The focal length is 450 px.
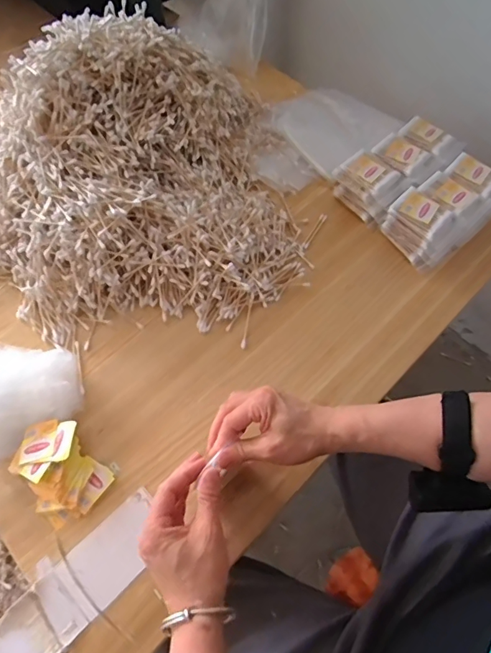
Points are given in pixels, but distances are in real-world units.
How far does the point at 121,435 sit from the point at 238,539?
16.4 centimetres

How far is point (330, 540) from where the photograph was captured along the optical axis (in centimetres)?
90.1

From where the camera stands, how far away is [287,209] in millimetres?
618

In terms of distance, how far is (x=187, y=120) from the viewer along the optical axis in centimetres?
60.4

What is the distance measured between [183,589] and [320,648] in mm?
160

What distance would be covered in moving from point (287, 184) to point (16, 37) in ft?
2.13

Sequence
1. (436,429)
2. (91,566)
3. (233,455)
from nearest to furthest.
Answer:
(436,429) → (233,455) → (91,566)

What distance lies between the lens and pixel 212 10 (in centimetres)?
70.0

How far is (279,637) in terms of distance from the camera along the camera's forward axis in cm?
43.9

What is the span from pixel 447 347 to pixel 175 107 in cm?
72.7

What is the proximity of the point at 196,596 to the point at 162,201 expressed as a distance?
423 mm

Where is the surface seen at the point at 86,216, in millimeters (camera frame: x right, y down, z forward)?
(-190, -134, 540)

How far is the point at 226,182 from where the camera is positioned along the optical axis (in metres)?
0.61

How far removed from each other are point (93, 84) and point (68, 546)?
0.54 meters

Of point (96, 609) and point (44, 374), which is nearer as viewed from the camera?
point (96, 609)

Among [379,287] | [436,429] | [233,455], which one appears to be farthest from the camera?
[379,287]

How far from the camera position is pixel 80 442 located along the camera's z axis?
49.8 centimetres

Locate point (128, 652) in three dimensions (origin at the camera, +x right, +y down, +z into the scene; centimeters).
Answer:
(-10.2, 28.8, 43.0)

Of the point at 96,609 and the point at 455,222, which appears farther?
the point at 455,222

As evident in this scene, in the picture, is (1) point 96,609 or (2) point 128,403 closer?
(1) point 96,609

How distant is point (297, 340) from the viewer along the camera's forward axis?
55.5 cm

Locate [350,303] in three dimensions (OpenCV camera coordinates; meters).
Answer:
(0.135, -0.031, 0.566)

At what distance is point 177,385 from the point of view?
1.767 ft
